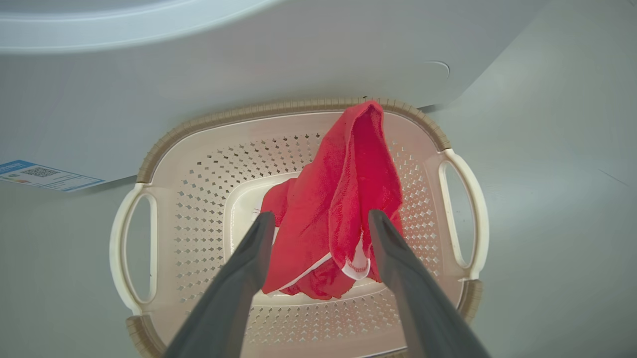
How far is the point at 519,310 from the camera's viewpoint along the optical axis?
389 millimetres

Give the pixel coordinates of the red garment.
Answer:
(343, 198)

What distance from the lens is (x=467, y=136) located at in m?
0.417

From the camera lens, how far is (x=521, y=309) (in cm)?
39.0

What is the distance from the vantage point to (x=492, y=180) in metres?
0.413

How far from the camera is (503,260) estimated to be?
39.6cm

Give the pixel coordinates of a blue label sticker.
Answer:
(45, 175)

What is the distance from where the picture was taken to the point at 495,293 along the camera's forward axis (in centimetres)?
38.6

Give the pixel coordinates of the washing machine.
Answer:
[248, 64]

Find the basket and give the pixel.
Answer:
(298,107)

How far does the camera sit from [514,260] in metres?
0.400
